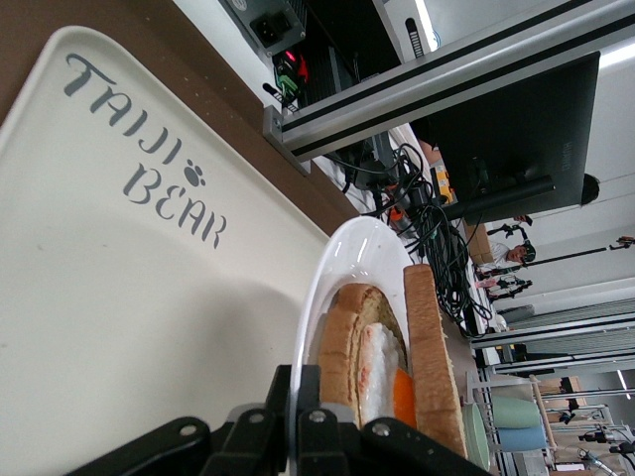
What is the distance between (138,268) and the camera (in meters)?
0.21

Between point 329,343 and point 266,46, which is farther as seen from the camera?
point 266,46

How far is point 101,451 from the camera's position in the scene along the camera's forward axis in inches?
6.60

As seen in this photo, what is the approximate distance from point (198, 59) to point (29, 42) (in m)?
0.14

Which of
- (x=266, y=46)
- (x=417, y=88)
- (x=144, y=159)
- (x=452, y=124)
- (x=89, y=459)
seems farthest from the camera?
(x=452, y=124)

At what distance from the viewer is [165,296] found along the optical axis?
0.22 meters

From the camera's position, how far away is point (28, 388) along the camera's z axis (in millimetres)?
150

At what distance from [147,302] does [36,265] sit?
0.06 metres

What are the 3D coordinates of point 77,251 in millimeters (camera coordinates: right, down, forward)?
(-116, 4, 183)

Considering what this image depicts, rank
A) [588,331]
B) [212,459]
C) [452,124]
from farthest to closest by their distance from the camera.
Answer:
[588,331] > [452,124] > [212,459]

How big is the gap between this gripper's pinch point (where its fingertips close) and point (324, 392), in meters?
0.01

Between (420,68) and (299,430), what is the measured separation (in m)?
0.33

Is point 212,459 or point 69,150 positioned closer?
point 212,459

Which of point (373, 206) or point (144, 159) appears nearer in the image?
point (144, 159)

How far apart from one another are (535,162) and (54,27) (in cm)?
97.8

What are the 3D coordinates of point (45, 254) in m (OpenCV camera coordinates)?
(-0.122, 0.005, 0.169)

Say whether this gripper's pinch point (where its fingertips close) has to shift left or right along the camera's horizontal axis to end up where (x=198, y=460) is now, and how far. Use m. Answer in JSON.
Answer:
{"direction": "left", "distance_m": 0.024}

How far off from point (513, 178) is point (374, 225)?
0.88 metres

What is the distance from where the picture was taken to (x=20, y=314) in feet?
0.51

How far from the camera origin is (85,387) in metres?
0.17

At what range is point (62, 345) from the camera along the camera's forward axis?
0.17 m

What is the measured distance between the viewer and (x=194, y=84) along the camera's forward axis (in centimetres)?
30.5

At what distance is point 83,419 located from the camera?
6.49 inches

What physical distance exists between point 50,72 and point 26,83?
0.91 inches

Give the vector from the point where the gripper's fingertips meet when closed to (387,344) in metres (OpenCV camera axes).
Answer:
(0.046, -0.007, 0.042)

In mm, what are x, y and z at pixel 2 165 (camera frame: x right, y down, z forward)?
(-136, -33, 163)

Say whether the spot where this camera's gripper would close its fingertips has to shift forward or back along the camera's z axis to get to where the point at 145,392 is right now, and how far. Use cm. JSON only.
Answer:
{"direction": "forward", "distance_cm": 2.9}
